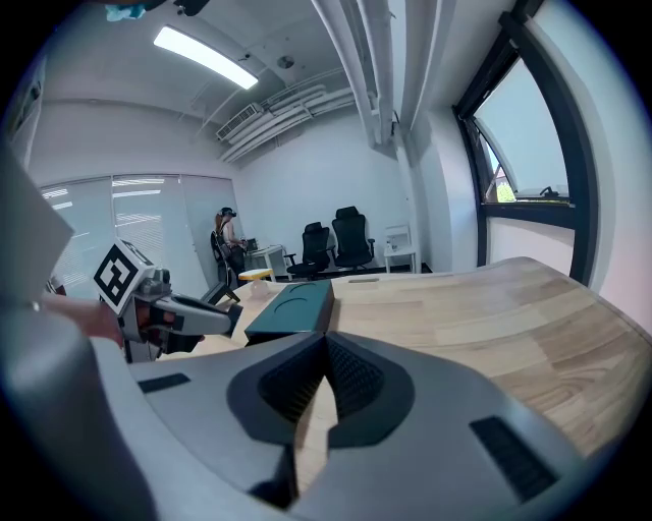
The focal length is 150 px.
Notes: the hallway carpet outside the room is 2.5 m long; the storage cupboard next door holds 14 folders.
**For this photo, is the spot at [454, 235] or the spot at [397, 241] closer to the camera?**
spot at [454, 235]

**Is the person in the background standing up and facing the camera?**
No, the person is seated and turned to the side.

**What is the distance between the camera and the spot at [184, 252]? In m, please.**
1.96

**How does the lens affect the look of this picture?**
It looks like a wide fisheye view, with curved lines and dark, rounded corners.

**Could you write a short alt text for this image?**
A fisheye view from a gripper over a wooden table with a dark green box-shaped object, in a white room with office chairs and a person sitting in the background.

**Find the distance between the spot at [364, 220] and the camera. In m, please.**
2.30

**Which object, the spot at [367, 297] or the point at pixel [292, 305], has more distance to the camera?**
spot at [367, 297]

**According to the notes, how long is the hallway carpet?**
2.5 m

